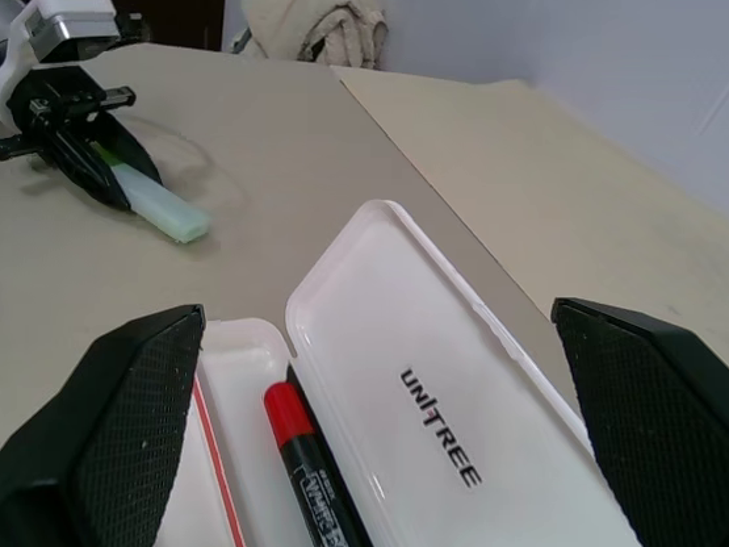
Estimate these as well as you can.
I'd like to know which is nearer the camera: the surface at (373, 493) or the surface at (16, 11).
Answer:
The surface at (373, 493) is closer.
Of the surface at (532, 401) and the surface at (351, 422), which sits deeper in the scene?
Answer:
The surface at (351, 422) is further away.
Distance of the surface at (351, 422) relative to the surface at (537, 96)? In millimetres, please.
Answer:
Estimated: 738 mm.
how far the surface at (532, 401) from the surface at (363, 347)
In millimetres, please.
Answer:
~86 mm
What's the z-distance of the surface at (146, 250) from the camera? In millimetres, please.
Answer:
Somewhere near 327 mm.
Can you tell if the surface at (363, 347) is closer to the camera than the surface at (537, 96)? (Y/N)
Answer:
Y
